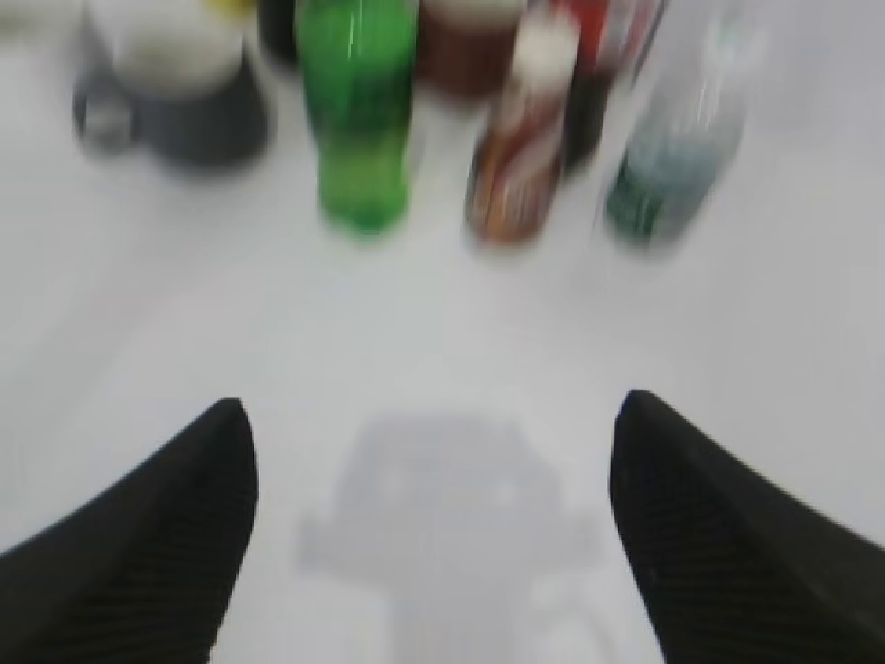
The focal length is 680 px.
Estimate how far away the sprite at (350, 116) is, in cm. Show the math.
Actual size ~ 5.6 cm
Edges: (309, 116), (410, 116)
Size in pixels = 410 - 309 = 101 px
Depth = focal length * actual size / size in pixels = 680 * 5.6 / 101 = 37.7 cm
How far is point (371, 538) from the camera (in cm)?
34.8
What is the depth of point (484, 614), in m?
0.332
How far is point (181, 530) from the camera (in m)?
0.090
